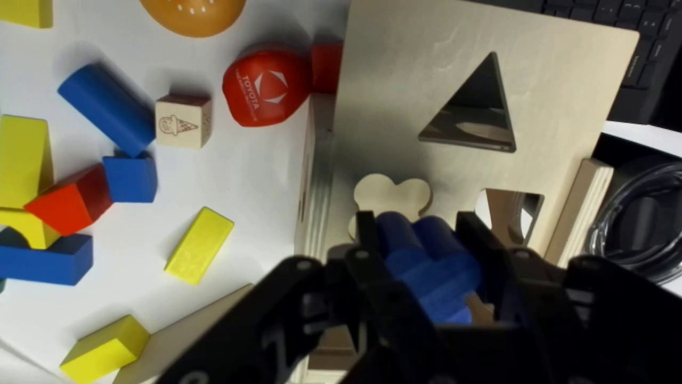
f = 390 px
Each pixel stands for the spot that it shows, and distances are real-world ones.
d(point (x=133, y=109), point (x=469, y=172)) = 8.7 inches
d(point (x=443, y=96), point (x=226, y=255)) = 9.5 inches
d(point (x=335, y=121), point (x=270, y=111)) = 3.8 inches
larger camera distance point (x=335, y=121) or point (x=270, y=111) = Point (x=270, y=111)
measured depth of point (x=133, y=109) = 10.4 inches
